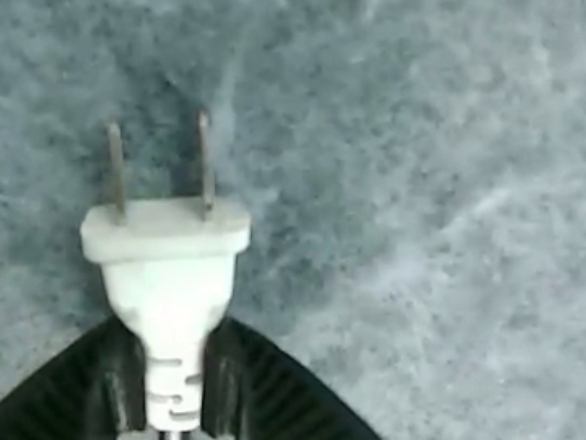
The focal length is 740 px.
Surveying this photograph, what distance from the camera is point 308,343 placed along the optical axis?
0.478ft

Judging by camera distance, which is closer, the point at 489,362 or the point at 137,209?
the point at 137,209

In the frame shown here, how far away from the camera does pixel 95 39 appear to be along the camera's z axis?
0.122 meters

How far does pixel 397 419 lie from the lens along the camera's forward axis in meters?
0.154

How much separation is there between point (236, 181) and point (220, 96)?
16 millimetres

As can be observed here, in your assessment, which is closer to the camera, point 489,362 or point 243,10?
point 243,10

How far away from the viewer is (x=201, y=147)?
0.427ft

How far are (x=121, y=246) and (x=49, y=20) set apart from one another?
0.040m

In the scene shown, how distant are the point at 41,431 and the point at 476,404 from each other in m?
0.092

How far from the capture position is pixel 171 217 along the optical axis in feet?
0.397

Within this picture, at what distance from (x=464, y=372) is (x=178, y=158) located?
73 millimetres

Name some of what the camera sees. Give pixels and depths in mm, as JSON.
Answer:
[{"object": "white two-prong plug", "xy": [168, 256], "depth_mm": 117}]

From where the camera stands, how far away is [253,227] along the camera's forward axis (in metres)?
0.137

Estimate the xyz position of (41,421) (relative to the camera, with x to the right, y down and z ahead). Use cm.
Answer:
(-3.4, 2.8, 10.0)

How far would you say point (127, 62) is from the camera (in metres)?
0.124

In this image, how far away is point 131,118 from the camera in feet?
0.415

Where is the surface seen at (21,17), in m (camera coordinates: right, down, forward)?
(-0.044, -0.033, 0.118)
